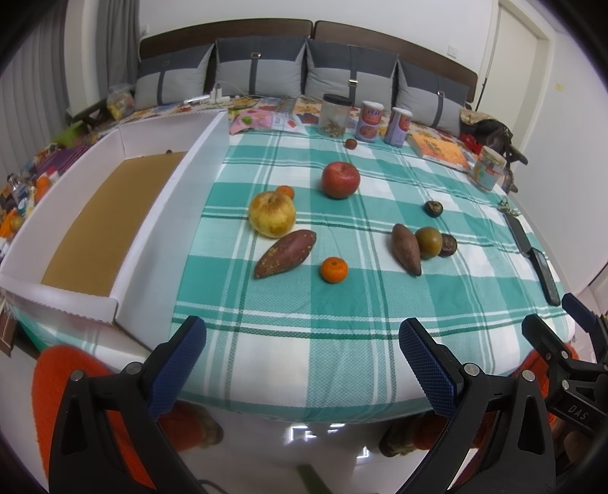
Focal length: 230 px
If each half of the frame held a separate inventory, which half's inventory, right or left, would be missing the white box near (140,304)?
right
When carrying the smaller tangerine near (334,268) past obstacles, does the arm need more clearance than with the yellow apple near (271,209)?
no
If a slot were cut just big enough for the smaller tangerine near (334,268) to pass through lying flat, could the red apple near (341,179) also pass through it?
no
